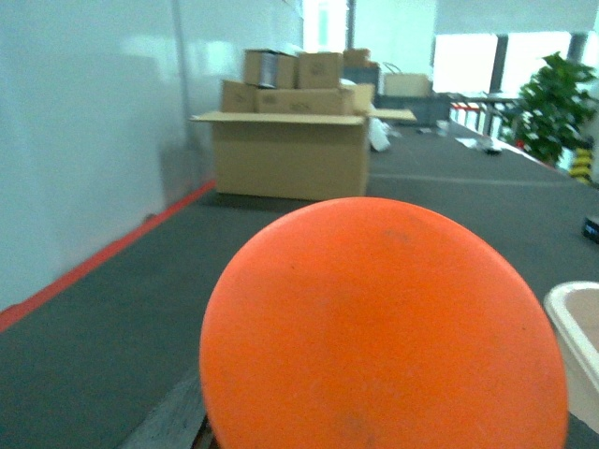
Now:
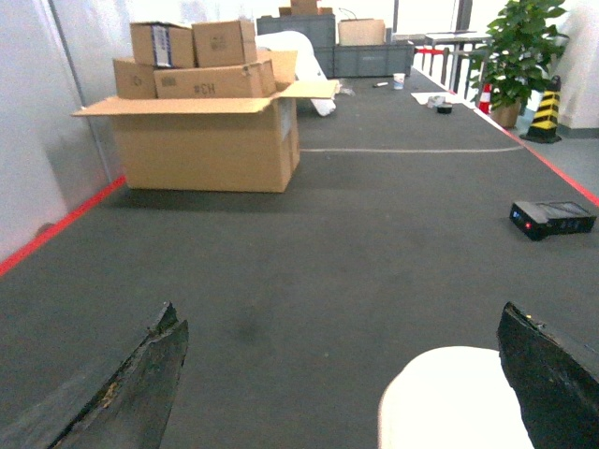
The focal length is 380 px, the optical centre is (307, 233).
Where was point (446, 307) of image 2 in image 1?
[542, 292]
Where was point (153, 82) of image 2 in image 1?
[255, 100]
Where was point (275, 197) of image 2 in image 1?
hidden
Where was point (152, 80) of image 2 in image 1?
[254, 98]
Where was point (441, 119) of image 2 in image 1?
[491, 159]
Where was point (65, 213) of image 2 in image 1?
[163, 208]
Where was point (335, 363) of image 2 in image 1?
hidden
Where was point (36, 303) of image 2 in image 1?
[162, 268]
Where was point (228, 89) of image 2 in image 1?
[322, 108]
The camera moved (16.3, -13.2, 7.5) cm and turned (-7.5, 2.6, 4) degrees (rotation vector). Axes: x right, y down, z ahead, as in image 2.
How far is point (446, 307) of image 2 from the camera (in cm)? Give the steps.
In image 1: (542, 292)
Lens distortion: small
Without the rotation = (542, 292) rotated by (7.5, -2.6, -4) degrees = (519, 226)
Shift in y = 226 − 307 = -81 px
Pixels from centre = 226 − 233 = -7 px
Depth = (focal length × move down − pixels from centre × move ahead) ÷ shift = (380 × (-13.2) − (-7) × 7.5) ÷ (-81) = (-5016 − (-52.5)) ÷ (-81) = -4963.5 ÷ (-81) = 61.3 cm
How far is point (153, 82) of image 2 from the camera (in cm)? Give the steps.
In image 1: (255, 100)
Lens distortion: small
Without the rotation = (255, 100) rotated by (7.5, -2.6, -4) degrees = (222, 45)
Shift in x = 222 − 153 = 69 px
Pixels from centre = 222 − 307 = -85 px
Depth = (focal length × move right − pixels from centre × move ahead) ÷ shift = (380 × 16.3 − (-85) × 7.5) ÷ 69 = (6194 − (-637.5)) ÷ 69 = 6831.5 ÷ 69 = 99.0 cm
